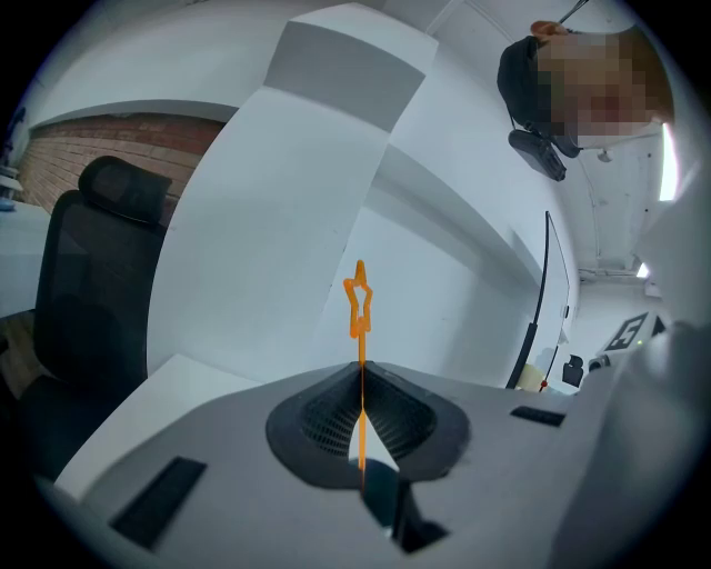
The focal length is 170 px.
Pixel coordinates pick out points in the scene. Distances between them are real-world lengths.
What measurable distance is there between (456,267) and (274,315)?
753mm

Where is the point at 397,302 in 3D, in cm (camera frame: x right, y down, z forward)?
(15.1, 7.8, 62.5)

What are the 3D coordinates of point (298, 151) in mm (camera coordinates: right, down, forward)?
(-134, -298, 313)

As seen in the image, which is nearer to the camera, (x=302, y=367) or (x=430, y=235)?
(x=302, y=367)

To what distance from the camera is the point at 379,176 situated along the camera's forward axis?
56.3 centimetres

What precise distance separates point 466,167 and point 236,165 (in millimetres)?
761

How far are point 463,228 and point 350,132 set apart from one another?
629mm

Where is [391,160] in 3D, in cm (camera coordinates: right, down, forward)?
(11.2, -40.1, 47.4)

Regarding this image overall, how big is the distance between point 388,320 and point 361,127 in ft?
2.060

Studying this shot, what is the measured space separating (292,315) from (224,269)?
6.68 inches

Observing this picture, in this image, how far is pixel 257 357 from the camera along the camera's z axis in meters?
0.315

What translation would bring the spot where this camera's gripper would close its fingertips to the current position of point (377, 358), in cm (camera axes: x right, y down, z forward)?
(6.9, 24.3, 50.7)

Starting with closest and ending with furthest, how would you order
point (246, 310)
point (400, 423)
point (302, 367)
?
point (400, 423) < point (246, 310) < point (302, 367)

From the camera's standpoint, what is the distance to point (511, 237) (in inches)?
25.02

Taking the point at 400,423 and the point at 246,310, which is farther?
the point at 246,310

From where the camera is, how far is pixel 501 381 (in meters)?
1.020

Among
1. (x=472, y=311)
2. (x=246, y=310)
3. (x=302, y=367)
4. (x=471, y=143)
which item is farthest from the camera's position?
(x=472, y=311)

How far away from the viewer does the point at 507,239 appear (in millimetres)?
619

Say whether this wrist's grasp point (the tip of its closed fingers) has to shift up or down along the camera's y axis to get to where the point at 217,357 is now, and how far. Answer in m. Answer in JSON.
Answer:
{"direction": "down", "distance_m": 0.111}

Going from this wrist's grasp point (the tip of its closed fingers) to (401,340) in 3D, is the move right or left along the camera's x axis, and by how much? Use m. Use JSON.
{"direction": "right", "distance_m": 0.171}

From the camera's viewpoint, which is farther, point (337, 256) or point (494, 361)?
point (494, 361)

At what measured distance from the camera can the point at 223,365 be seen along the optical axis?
29.1cm

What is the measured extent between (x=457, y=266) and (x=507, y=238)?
0.286 meters

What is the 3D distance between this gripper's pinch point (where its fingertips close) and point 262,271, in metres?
0.293

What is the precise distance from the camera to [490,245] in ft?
2.309

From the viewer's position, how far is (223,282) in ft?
0.946

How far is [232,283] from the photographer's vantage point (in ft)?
0.966
